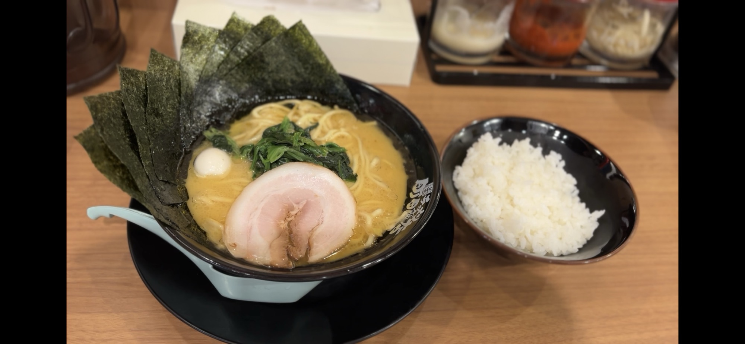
front-most of the black condiment tray, the soup spoon handle ... the soup spoon handle
the ramen bowl at x=351, y=263 width (real) ... 175 mm
the black condiment tray measured length ... 295 mm
the chashu pork slice measured width ... 94 mm
